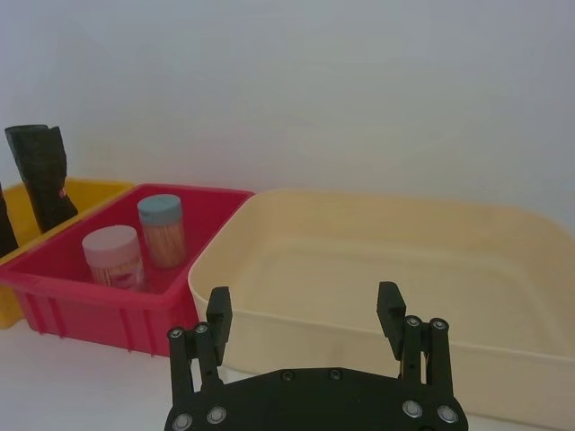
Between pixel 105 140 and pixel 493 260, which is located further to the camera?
pixel 105 140

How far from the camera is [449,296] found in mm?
407

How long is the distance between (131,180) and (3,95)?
9.96 inches

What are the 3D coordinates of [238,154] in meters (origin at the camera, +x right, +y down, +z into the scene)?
(-0.077, -0.093, 0.541)

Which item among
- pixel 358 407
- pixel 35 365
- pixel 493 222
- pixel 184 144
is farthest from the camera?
pixel 184 144

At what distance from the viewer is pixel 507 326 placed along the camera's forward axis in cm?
37.0

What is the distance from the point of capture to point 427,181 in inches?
18.75

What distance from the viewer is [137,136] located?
0.57m

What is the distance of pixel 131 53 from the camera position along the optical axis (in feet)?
1.67

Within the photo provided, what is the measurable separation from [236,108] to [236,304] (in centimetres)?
28.0

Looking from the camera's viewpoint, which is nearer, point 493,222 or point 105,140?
point 493,222

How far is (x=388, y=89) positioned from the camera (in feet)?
1.44

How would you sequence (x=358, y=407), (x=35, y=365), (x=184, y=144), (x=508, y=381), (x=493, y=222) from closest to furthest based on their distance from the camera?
1. (x=358, y=407)
2. (x=508, y=381)
3. (x=35, y=365)
4. (x=493, y=222)
5. (x=184, y=144)

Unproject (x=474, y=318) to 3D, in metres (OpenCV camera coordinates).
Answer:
(0.201, 0.112, 0.380)

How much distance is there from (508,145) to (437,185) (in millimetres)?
94

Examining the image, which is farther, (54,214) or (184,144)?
(184,144)

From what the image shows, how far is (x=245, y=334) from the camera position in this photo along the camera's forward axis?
26.5 cm

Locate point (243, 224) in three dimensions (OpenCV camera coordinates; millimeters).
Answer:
(-55, 12, 433)

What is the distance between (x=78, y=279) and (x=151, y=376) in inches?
6.22

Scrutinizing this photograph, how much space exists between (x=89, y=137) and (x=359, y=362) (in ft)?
1.86

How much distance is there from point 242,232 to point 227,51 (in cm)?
24.7

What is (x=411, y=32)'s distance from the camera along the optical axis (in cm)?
40.8

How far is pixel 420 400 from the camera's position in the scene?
103 millimetres
